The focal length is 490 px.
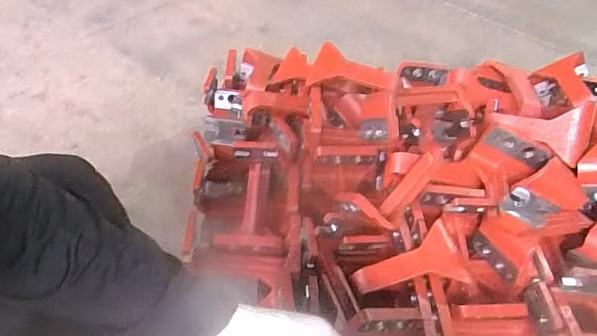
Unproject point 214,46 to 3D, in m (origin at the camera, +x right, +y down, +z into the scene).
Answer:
(-0.235, -0.337, 1.356)

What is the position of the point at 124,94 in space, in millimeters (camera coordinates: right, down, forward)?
(-425, -179, 1188)

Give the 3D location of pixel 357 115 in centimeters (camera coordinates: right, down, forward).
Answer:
(10.7, -9.6, 89.6)

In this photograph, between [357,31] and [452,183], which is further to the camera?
[357,31]

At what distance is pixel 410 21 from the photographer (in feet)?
5.242

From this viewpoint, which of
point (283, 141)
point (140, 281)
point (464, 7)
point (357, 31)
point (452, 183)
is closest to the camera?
point (140, 281)

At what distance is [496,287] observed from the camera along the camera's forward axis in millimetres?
765

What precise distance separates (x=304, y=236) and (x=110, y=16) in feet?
3.497

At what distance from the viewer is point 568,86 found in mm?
1031

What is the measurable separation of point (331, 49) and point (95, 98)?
2.039ft

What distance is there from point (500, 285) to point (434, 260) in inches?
6.29

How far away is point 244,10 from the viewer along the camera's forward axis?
1.550 meters

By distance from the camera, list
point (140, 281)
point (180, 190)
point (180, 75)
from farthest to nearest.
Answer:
1. point (180, 75)
2. point (180, 190)
3. point (140, 281)

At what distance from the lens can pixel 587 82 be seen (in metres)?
1.025

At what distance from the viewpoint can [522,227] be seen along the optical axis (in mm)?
697

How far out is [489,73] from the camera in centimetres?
101.9

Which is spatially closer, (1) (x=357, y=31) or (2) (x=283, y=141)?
(2) (x=283, y=141)

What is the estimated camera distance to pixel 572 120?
0.782 meters

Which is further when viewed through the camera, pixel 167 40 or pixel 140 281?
pixel 167 40

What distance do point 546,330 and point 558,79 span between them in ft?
1.891

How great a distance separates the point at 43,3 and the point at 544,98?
1.412m

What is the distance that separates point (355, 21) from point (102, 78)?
79.1cm

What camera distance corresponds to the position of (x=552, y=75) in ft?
3.383
